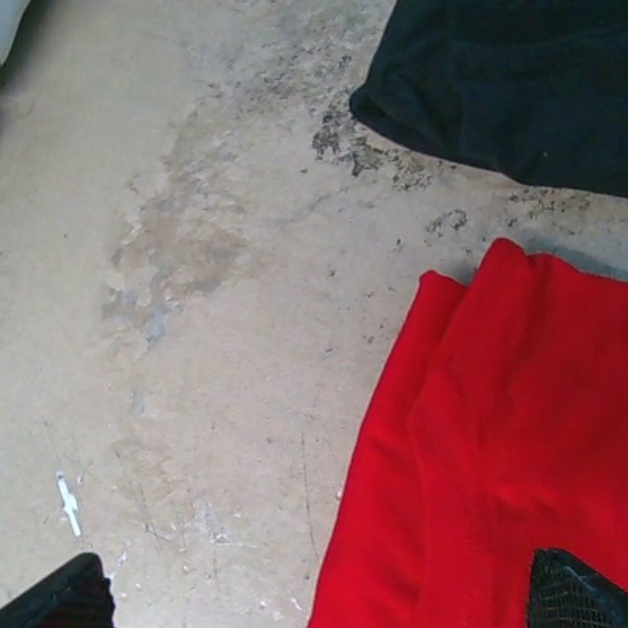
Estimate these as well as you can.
> With pixel columns counted from the left edge, is the centre column minus the red garment at 591,438's column negative or positive?
negative
> To tow the black garment at 591,80 further from the centre of the photo, which side of it should the rope be tied to, left or right?
right
